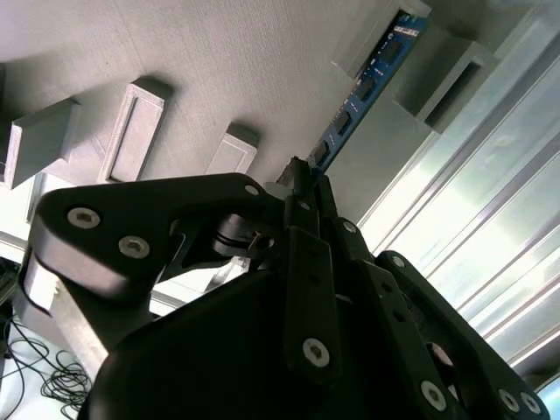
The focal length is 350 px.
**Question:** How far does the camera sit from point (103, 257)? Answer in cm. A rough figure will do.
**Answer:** approximately 7 centimeters

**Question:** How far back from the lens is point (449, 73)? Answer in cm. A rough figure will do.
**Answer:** approximately 14 centimeters

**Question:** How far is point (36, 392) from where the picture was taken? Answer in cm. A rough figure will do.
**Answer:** approximately 154 centimeters

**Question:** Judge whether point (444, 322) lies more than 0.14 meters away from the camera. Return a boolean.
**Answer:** false

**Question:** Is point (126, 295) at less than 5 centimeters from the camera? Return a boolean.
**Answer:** false

